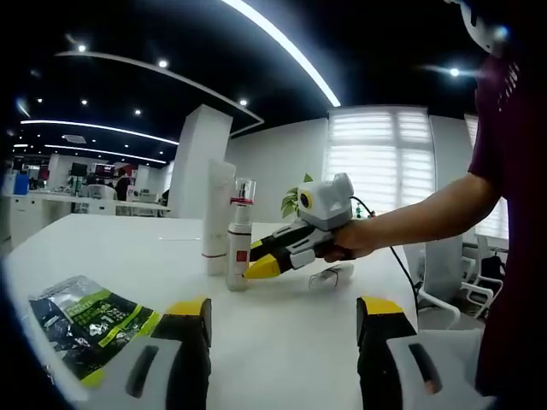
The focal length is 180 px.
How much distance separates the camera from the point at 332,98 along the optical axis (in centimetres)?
206.9

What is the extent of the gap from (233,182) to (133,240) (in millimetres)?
315

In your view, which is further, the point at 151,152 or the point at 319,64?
the point at 151,152

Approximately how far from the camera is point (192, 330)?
0.067m

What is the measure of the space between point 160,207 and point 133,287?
2720 millimetres

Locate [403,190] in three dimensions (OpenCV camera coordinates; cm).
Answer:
(166.6, -34.1, 203.0)

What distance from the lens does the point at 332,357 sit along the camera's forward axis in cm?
11.1

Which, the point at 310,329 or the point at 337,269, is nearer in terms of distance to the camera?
the point at 310,329

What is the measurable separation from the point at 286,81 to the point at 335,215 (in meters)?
2.796

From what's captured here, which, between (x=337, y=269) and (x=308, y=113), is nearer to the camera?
(x=337, y=269)

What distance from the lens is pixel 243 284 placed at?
0.762 feet

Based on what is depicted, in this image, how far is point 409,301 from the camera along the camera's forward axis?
205 millimetres

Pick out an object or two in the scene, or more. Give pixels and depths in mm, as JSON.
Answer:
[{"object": "red-collared bottle", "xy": [244, 198], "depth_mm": 302}, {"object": "tube", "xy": [217, 218], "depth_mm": 269}, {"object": "small bottle", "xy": [237, 257], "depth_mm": 226}]

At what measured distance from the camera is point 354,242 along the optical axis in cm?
26.1

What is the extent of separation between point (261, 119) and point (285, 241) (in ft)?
11.731

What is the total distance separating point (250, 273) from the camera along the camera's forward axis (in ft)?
0.735

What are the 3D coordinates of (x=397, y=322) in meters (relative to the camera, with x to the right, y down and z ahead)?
(0.062, 0.057, 0.069)

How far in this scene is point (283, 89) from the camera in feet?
7.739
